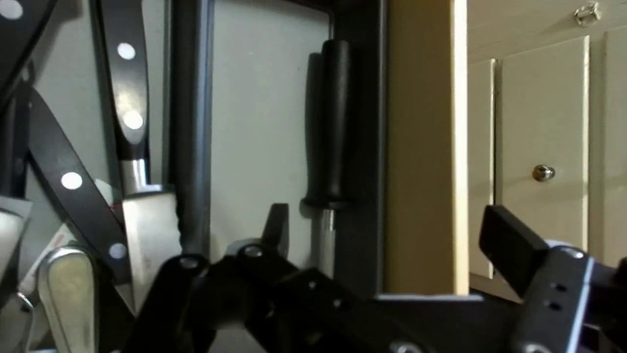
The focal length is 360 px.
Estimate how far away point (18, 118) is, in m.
0.152
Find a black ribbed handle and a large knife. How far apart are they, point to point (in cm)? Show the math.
Black ribbed handle: at (327, 129), depth ≈ 23.7 cm
Large knife: at (149, 204), depth ≈ 18.4 cm
Offset in the image plane ≈ 10.4 cm
Depth offset = 23.7 - 18.4 = 5.3 cm
Total distance = √(offset in the image plane² + depth offset²) = √(10.4² + 5.3²) = 11.7 cm
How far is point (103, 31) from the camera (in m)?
0.174
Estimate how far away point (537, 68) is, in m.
0.652
